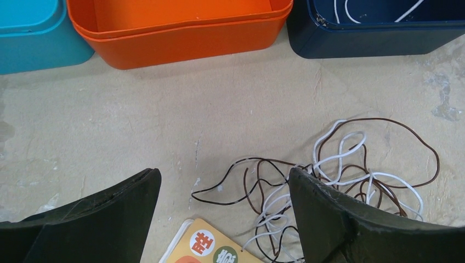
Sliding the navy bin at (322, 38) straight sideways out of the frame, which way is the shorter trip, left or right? right
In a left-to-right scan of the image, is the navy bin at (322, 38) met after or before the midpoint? after
